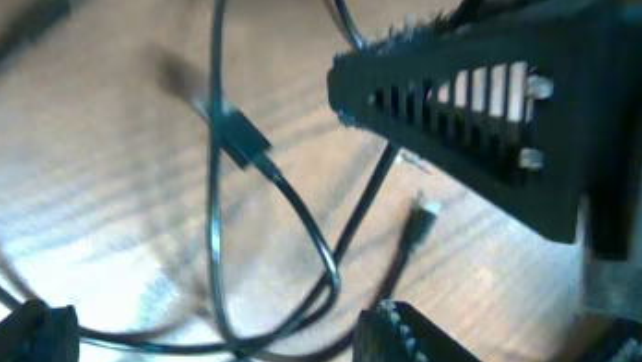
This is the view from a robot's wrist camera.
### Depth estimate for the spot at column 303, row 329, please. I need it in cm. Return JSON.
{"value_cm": 30.4}

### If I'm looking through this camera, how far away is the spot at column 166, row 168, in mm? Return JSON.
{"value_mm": 258}

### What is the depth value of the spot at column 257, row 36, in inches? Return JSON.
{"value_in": 11.1}

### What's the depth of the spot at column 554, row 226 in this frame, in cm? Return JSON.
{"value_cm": 16.4}

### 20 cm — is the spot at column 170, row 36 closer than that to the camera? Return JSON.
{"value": false}

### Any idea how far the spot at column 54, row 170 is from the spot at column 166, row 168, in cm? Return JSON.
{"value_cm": 4.9}

